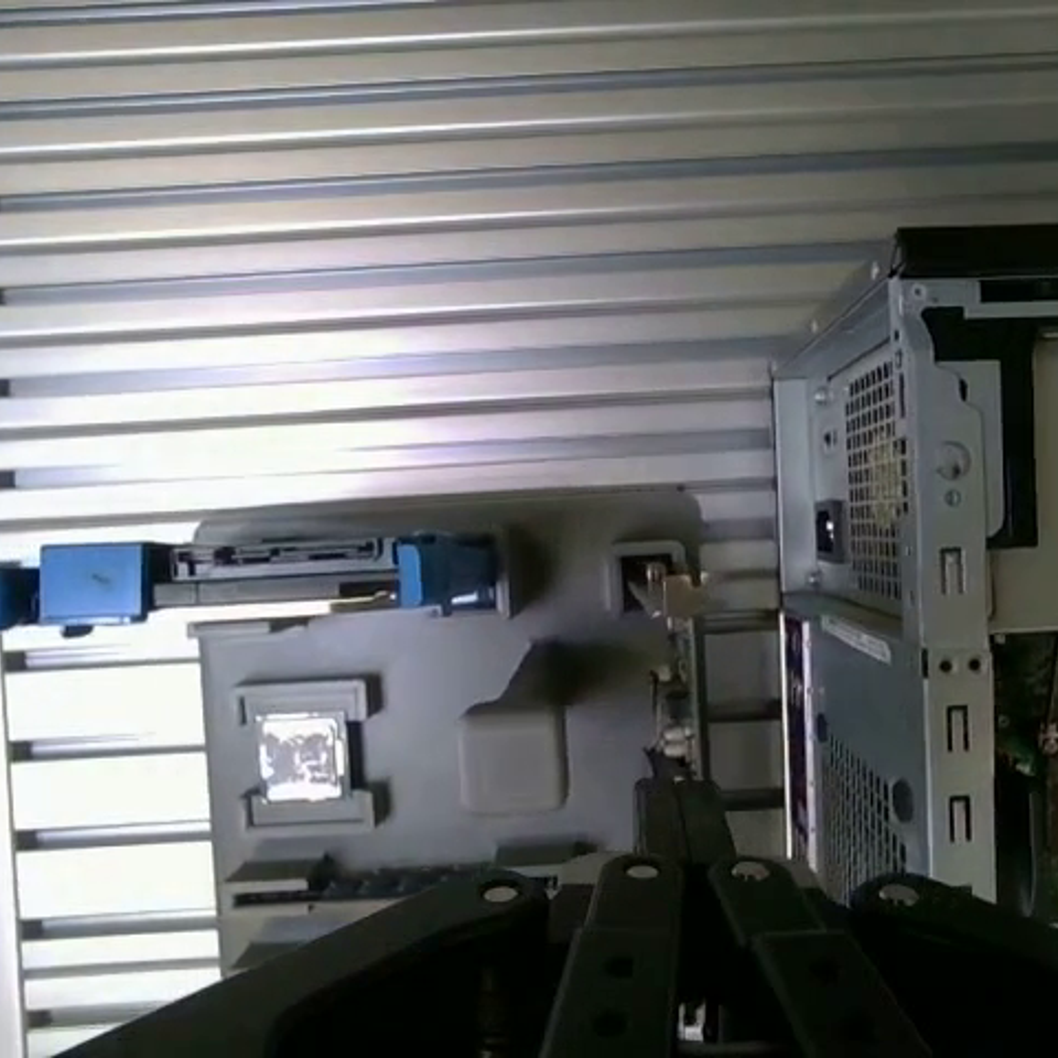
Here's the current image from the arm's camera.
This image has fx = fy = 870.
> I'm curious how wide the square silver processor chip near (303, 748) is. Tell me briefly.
Around 3.7 cm, I'd say.
